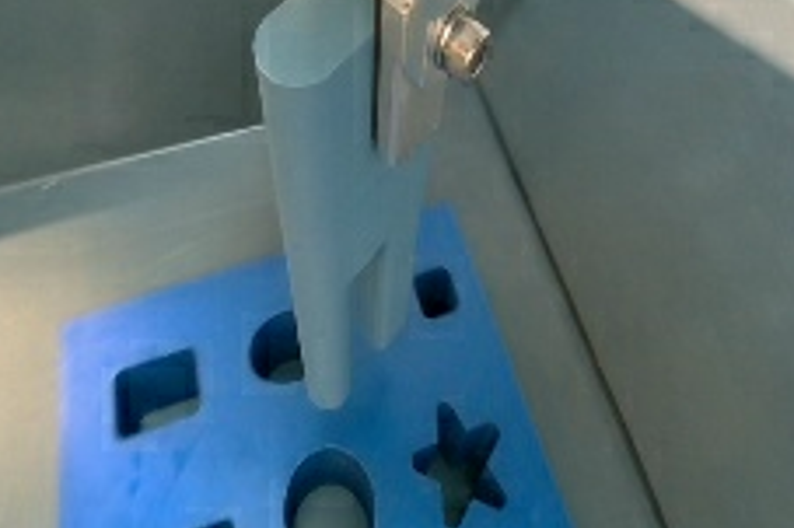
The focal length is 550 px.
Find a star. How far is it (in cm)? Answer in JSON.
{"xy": [459, 459], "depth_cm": 28.9}
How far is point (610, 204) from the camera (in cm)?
34.9
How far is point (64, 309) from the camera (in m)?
0.35
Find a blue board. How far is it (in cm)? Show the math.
Position in the image: (176, 452)
Edges: (64, 428), (533, 428)
Size in the image = 533 - 64 = 469 px
True size ~ 23.4 cm
Depth = focal length * true size / size in the image = 550 * 23.4 / 469 = 27.4 cm
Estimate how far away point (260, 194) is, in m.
0.40
